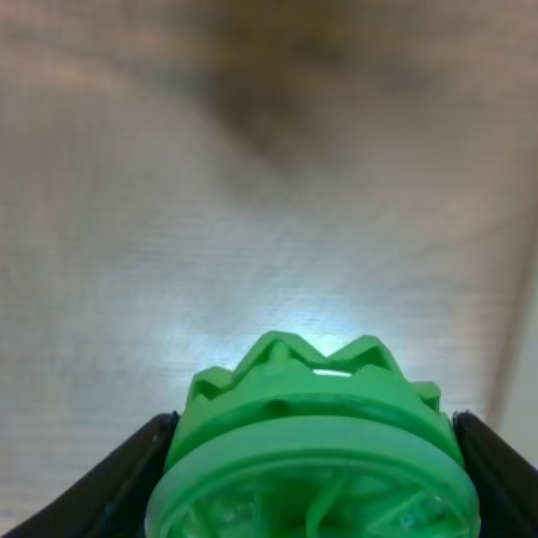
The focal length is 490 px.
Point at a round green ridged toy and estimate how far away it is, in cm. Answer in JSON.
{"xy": [317, 455], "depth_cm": 6.6}
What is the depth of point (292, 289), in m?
0.19
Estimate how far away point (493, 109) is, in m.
0.18
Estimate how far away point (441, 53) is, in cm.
17.4
